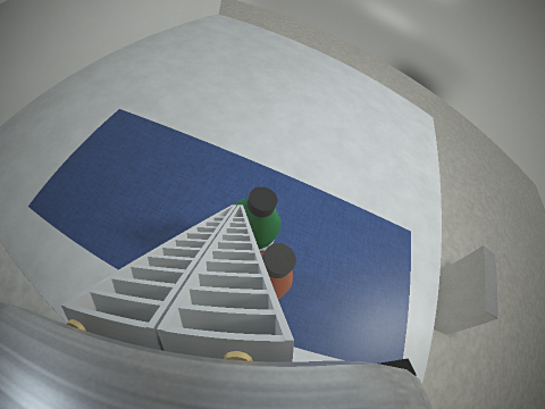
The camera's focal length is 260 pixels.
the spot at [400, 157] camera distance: 64cm
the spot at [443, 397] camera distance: 100cm
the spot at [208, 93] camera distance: 58cm
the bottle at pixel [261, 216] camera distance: 27cm
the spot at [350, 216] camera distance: 48cm
